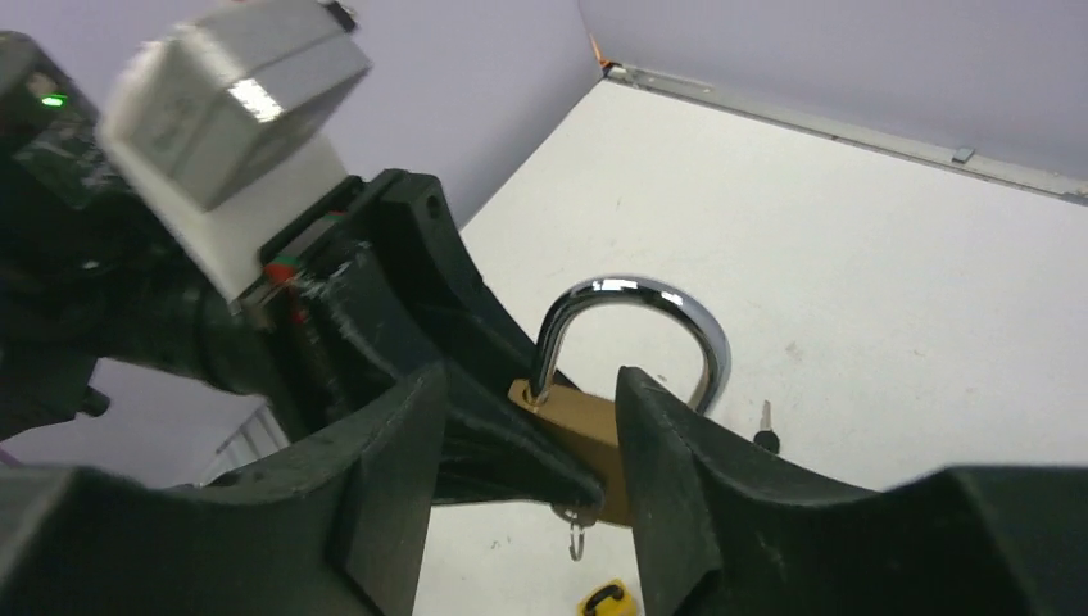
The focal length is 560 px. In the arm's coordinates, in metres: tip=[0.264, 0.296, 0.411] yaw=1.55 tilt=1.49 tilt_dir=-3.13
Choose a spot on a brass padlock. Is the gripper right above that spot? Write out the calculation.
Brass padlock: at (576, 413)
Where the gripper would land: (579, 429)
Offset right in the picture ≈ 0.000 m
Offset up in the picture ≈ 0.006 m
Picture right, in the arm's axes = (cos(yaw), sin(yaw)) = (cos(1.55), sin(1.55)) = (0.021, 1.000)
Picture up, in the arm's axes = (-sin(yaw), cos(yaw)) = (-1.000, 0.021)
Move = offset right × picture right + offset up × picture up = 0.000 × (0.021, 1.000) + 0.006 × (-1.000, 0.021) = (-0.006, 0.000) m
Target = tip + move = (0.264, 0.296) + (-0.006, 0.000) = (0.258, 0.296) m
Distance to move = √((-0.006)² + 0.000²) = 0.006 m
Lined up (within 0.02 m)? 0.006 < 0.02, so yes
